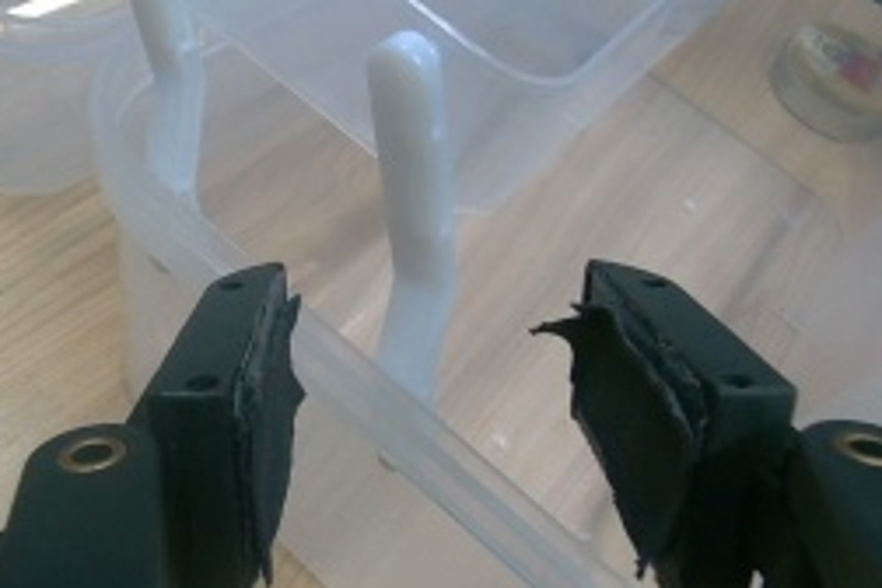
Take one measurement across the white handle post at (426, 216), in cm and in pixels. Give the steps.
Actual size: about 1.1 cm
Endpoints: (388, 218), (458, 215)
Size in pixels = sqrt((458 - 388)^2 + (218 - 215)^2) = 70 px
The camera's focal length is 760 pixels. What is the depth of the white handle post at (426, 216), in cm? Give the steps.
Distance = focal length * actual size / size in pixels = 760 * 1.1 / 70 = 11.9 cm
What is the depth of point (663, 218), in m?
0.33
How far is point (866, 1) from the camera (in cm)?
31.6
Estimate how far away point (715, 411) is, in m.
0.08
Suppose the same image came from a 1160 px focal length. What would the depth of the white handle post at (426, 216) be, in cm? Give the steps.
Distance = focal length * actual size / size in pixels = 1160 * 1.1 / 70 = 18.2 cm
